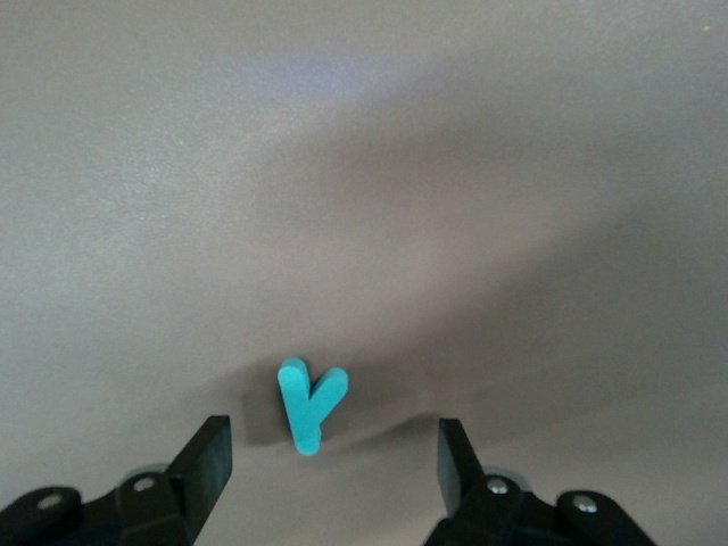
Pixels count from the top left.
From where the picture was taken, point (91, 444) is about 167 mm away.
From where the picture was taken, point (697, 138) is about 132 mm away.
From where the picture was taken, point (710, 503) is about 164 mm away.
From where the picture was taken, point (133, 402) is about 162 mm away.
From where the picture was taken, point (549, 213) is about 139 mm away.
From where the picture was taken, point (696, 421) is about 156 mm away.
